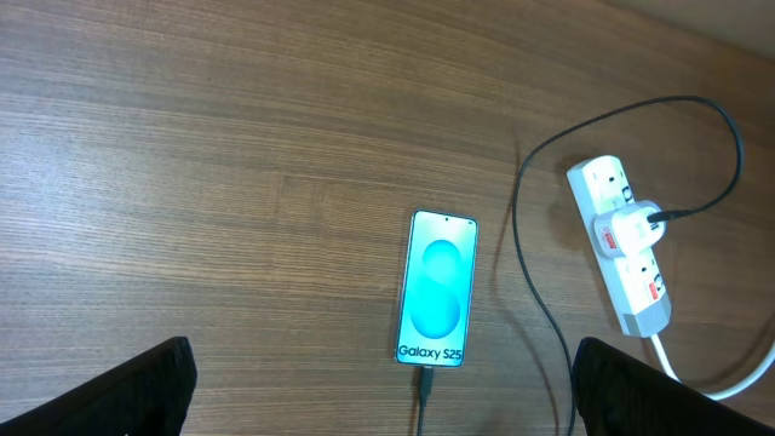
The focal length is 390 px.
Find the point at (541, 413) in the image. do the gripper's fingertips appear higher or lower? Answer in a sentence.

The gripper's fingertips are higher in the image.

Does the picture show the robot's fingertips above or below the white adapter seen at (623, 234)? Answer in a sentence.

The robot's fingertips appear below the white adapter seen at (623, 234) in the picture.

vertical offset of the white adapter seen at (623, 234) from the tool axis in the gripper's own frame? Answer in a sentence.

The gripper should go 11.8 cm down.

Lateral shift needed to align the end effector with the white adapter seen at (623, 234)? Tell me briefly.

Just about 24.1 cm right.

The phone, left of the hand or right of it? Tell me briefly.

Looks like right.

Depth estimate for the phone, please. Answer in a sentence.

It's 37.6 cm away.

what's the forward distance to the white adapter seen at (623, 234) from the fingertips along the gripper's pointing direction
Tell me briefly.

28.3 cm forward.

